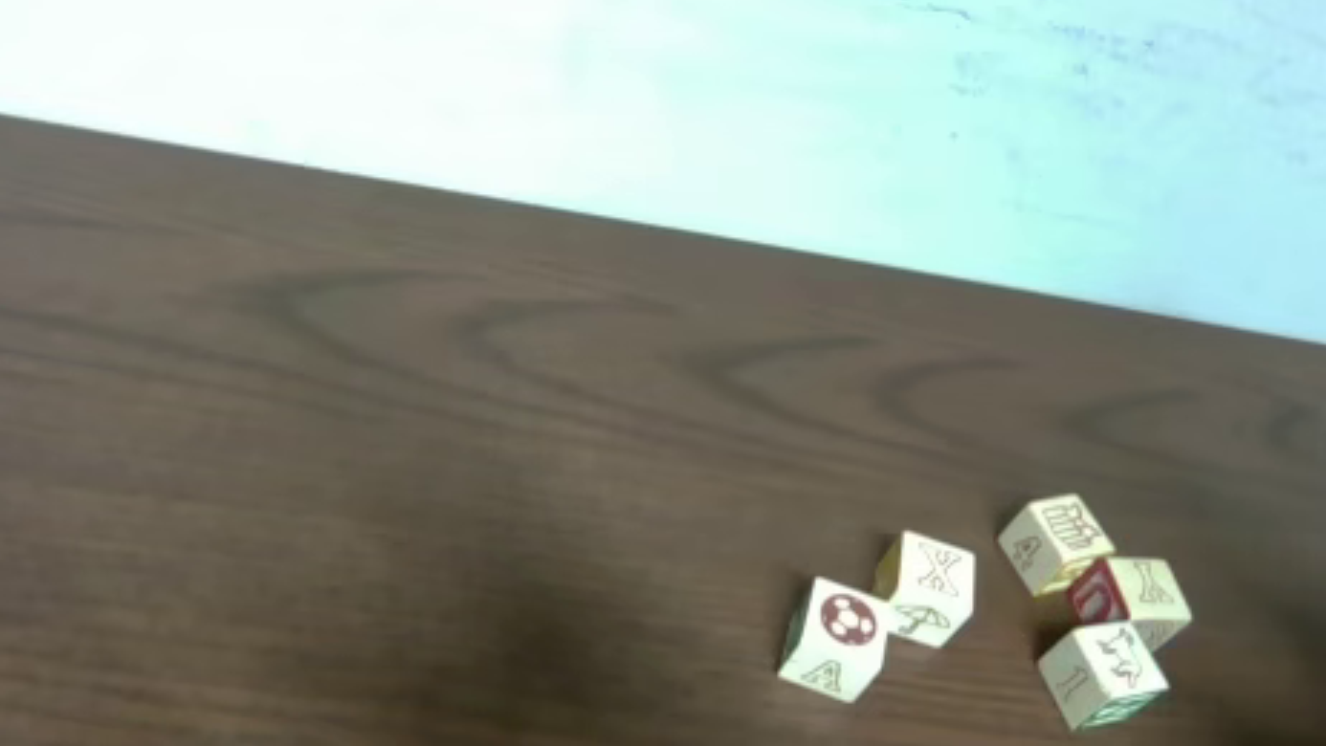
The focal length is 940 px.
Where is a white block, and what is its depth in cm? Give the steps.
Pixel: (1103, 672)
Edge pixels: (1053, 696), (1148, 649)
Apparent size = √((1148 − 1053)² + (696 − 649)²) = 106 px
True size ≈ 4.0 cm
Depth = focal length × true size / apparent size = 940 × 4.0 / 106 = 35.5 cm
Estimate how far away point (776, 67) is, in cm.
43.0
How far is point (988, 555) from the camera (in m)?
0.410
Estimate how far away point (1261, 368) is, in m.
0.548
